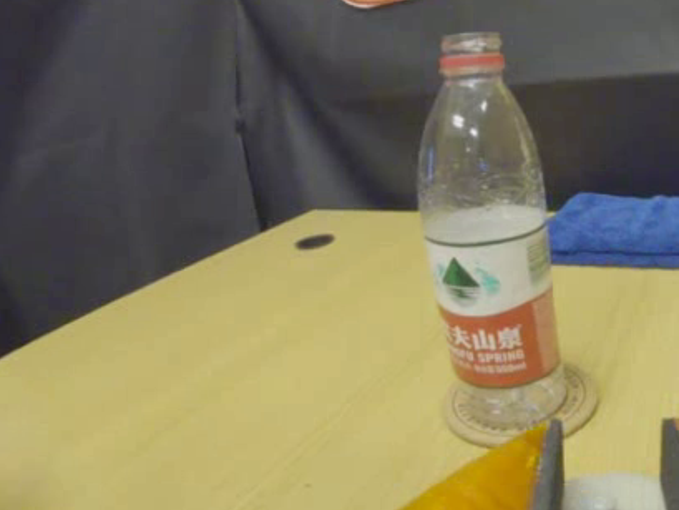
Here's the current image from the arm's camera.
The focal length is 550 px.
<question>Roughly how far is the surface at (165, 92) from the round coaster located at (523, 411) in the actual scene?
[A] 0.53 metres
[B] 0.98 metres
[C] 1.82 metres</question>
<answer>[B]</answer>
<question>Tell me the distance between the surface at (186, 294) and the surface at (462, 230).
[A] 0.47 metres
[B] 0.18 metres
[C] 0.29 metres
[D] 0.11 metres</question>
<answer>[A]</answer>
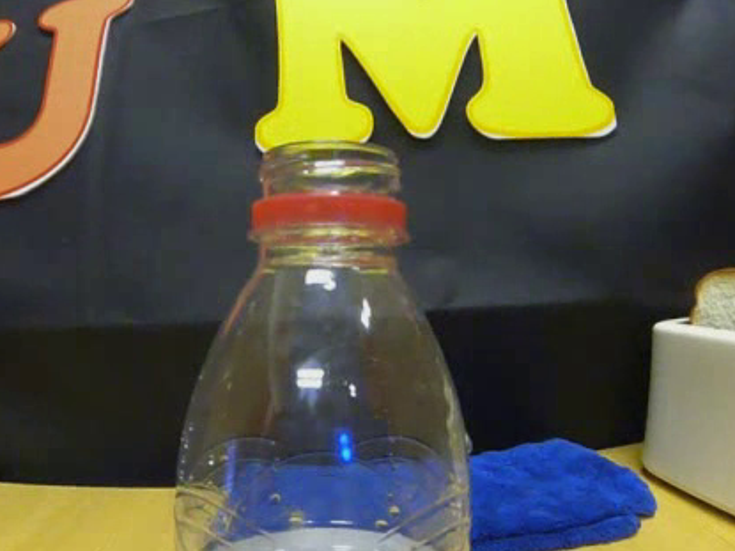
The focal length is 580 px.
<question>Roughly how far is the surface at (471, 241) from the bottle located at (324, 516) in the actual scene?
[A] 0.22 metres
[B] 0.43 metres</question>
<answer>[B]</answer>
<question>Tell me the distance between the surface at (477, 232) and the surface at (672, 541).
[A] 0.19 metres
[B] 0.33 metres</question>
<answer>[B]</answer>
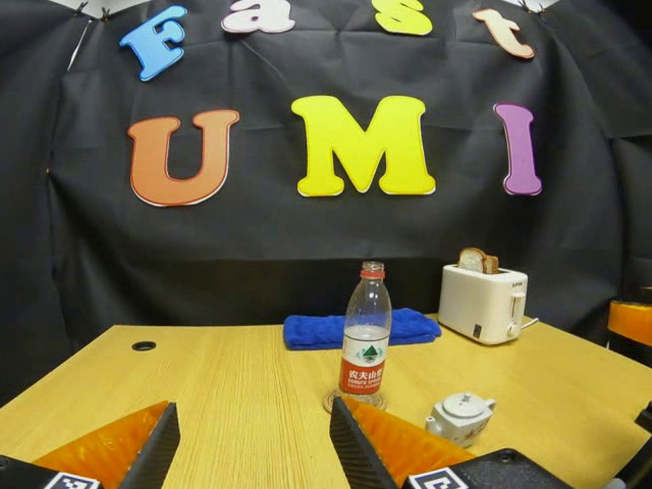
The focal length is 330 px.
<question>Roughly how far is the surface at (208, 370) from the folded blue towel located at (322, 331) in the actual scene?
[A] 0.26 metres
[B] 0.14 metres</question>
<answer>[A]</answer>
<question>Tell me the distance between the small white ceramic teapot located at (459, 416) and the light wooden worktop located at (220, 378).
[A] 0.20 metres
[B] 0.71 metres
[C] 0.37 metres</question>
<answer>[C]</answer>
